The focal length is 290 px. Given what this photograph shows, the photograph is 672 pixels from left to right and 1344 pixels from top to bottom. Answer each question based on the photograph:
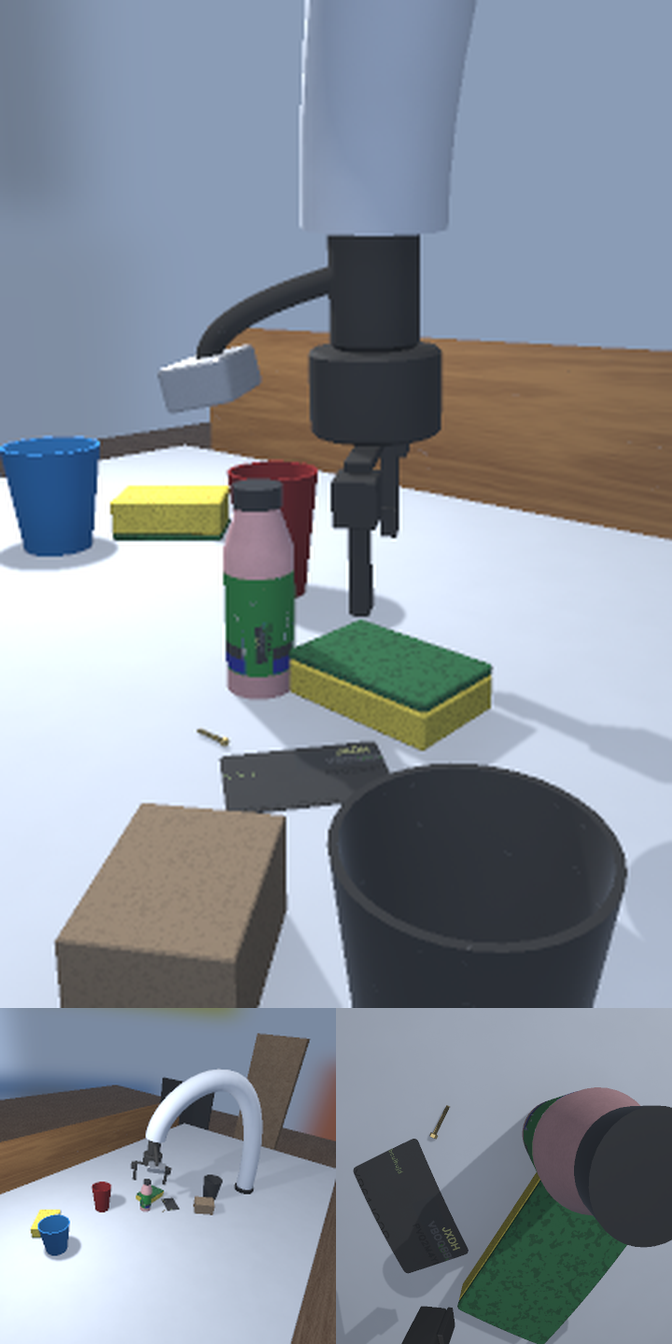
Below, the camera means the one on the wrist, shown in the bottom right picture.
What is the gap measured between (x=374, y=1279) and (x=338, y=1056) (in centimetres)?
16.8

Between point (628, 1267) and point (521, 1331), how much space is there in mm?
93

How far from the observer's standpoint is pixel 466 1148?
18.3 centimetres

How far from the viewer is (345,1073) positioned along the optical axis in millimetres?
173

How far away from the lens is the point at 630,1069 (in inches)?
6.70

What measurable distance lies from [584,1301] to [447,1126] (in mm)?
163

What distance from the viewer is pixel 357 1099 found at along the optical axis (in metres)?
0.18

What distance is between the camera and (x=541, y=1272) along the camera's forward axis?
16.9 cm

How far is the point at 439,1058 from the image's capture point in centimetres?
17.1

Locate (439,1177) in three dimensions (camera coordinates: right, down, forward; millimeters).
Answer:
(-42, 1, 187)

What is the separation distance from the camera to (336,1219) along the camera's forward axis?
0.641ft

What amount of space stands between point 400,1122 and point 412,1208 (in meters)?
0.06

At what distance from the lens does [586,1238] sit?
0.16 metres

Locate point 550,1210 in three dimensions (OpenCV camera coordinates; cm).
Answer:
(2.6, 1.9, 16.0)

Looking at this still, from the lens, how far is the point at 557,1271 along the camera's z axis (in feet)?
0.55

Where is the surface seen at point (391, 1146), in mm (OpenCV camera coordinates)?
(-74, -19, 183)
